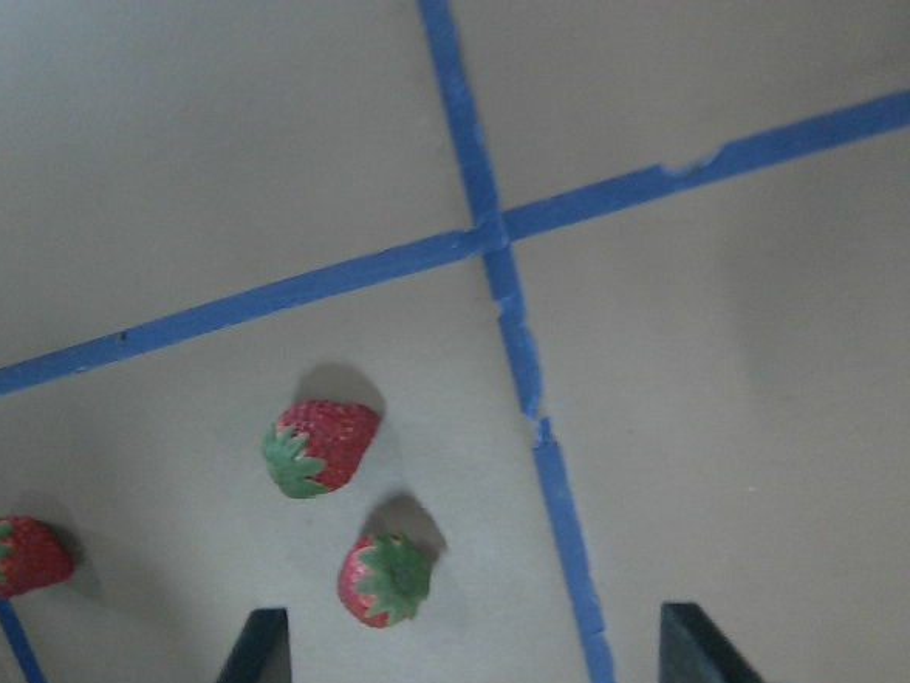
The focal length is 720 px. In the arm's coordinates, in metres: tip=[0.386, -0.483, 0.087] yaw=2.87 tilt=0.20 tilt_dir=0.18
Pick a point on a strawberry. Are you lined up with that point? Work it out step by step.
Strawberry: pixel (316, 442)
Spot straight below the gripper: (502, 487)
Gap right in the picture ≈ -0.058 m
Gap up in the picture ≈ 0.022 m
Picture right, in the arm's axes = (cos(yaw), sin(yaw)) = (cos(2.87), sin(2.87)) = (-0.963, 0.268)
Picture up, in the arm's axes = (-sin(yaw), cos(yaw)) = (-0.268, -0.963)
Move = gap right × picture right + gap up × picture up = -0.058 × (-0.963, 0.268) + 0.022 × (-0.268, -0.963) = (0.050, -0.037) m
Target = tip + move = (0.386, -0.483) + (0.050, -0.037) = (0.436, -0.520) m
Length of the move = √(0.050² + (-0.037)²) = 0.062 m
Lined up (within 0.02 m)? 0.062 ≥ 0.02, so no
